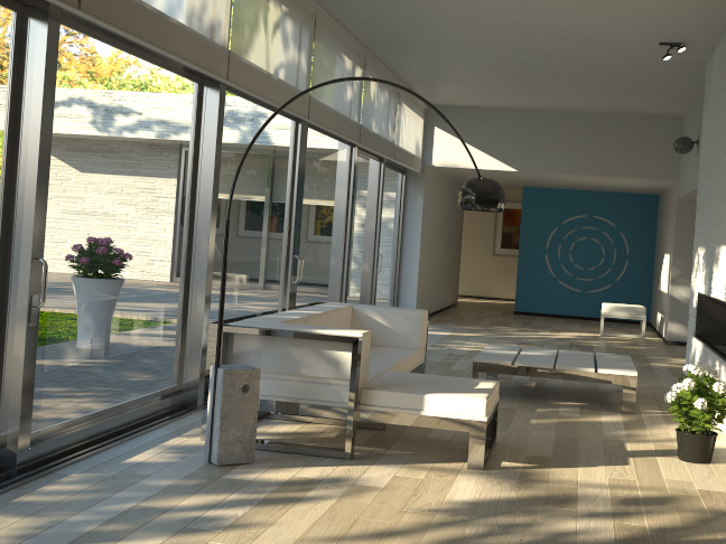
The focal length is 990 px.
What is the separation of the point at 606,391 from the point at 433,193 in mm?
6663

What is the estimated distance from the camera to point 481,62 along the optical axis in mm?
10159

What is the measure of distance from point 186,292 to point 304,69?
244 cm

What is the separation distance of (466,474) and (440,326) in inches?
338

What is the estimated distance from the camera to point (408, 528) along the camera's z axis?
13.4 feet

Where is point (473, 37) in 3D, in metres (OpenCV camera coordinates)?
(1.01, -2.14, 8.96)

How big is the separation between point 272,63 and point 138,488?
3.67 m

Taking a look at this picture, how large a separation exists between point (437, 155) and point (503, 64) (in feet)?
11.8

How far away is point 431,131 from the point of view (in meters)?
13.7

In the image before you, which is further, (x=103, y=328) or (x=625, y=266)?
(x=625, y=266)

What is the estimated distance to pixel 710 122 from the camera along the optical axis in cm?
850

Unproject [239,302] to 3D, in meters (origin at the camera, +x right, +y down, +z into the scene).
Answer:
(-0.87, 0.21, 7.10)

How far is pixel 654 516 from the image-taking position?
14.6ft

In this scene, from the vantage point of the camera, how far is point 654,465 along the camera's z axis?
18.2 feet

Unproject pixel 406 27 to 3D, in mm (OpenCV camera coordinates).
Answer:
(384, -2181, 8772)

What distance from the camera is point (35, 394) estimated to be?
4740mm

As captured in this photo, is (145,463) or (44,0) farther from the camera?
(145,463)

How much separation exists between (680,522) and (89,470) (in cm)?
271

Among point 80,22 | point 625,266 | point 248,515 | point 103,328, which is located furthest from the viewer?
point 625,266

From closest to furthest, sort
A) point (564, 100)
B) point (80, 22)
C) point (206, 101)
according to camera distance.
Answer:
point (80, 22), point (206, 101), point (564, 100)

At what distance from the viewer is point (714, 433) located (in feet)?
18.8

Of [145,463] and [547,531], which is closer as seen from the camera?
[547,531]

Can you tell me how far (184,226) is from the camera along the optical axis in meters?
6.26
